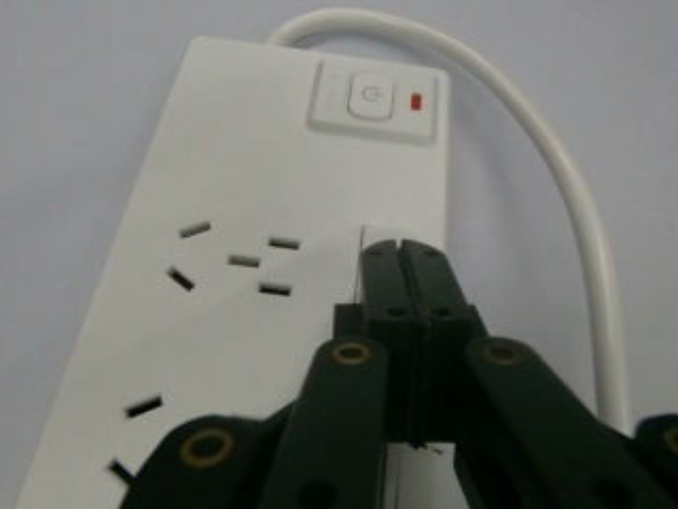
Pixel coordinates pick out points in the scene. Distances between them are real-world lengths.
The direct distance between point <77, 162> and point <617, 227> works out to 18 cm.
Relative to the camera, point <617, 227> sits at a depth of 15 cm.
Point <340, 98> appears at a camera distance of 14 cm.
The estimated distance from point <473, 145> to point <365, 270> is 10 cm.
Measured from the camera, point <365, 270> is 9 cm away.
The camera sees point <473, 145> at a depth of 17 cm.
